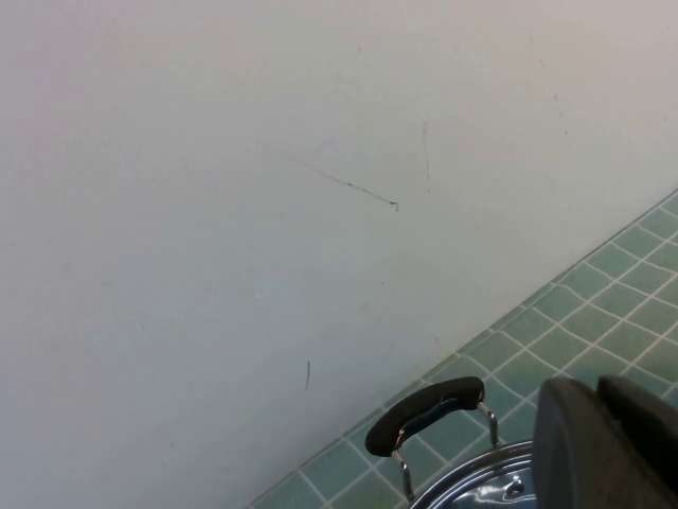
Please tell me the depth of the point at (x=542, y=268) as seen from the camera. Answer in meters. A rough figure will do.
Around 0.66 meters.
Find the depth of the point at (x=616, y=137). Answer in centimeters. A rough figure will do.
The point at (x=616, y=137) sits about 64 centimeters away.
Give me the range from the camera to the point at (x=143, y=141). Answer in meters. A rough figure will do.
Close to 0.36 meters.
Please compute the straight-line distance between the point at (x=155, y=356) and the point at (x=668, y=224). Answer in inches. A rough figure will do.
Just about 24 inches.
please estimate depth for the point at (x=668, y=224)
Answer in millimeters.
740 millimeters.
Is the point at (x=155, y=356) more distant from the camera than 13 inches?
Yes.
